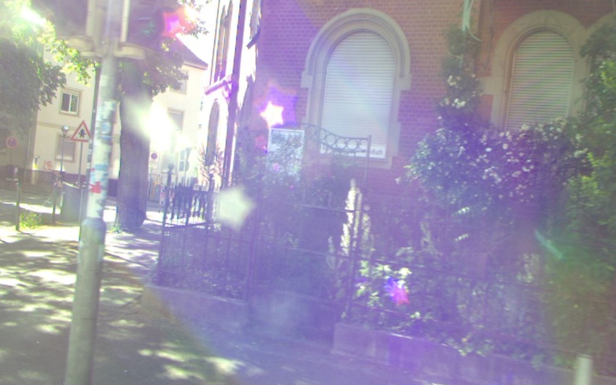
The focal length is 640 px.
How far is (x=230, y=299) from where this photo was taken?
6.60 meters

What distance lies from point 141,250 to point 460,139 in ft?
22.1

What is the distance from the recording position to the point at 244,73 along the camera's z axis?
2256cm

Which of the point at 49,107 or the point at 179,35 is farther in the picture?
the point at 49,107

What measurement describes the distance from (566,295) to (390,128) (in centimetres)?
703

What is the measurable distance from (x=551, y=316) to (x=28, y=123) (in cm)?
4025

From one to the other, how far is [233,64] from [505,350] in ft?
65.1

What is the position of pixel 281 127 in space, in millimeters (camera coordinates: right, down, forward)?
(-430, -1028, 10647)

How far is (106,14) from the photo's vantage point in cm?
423

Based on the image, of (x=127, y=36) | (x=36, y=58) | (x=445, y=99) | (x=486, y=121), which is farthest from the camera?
(x=36, y=58)

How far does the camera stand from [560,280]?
5.33 m

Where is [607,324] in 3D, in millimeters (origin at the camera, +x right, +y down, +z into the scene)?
(2341, 994, 5020)

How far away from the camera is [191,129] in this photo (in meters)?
50.3

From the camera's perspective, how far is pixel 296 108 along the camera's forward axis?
12597mm

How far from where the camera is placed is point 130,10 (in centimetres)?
382

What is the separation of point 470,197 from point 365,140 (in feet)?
11.9

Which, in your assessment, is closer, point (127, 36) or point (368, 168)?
point (127, 36)

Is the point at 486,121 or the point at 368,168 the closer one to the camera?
the point at 368,168

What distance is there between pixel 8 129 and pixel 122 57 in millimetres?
44120

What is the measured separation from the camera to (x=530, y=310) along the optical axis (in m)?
6.17

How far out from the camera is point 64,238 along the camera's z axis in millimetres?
13392

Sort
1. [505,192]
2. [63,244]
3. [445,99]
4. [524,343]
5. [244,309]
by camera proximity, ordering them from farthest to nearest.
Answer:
[63,244] → [445,99] → [505,192] → [244,309] → [524,343]

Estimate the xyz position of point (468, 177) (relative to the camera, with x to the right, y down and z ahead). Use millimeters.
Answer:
(2193, -197, 8828)
